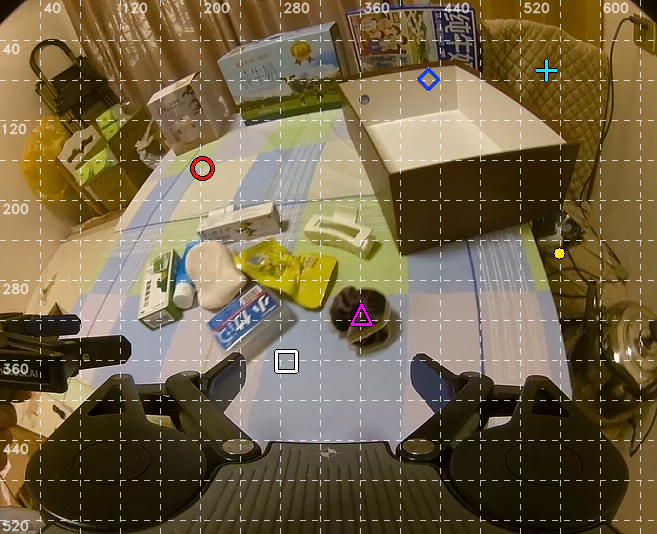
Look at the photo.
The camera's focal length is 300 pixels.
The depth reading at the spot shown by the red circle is 62cm.
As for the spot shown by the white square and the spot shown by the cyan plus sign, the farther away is the spot shown by the cyan plus sign.
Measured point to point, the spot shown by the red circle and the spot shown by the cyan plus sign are 86cm apart.
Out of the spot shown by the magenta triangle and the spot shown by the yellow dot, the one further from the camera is the spot shown by the yellow dot.
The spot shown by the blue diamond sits 46cm from the camera.
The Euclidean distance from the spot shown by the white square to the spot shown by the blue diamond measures 54cm.
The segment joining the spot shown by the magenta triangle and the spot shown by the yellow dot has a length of 66cm.
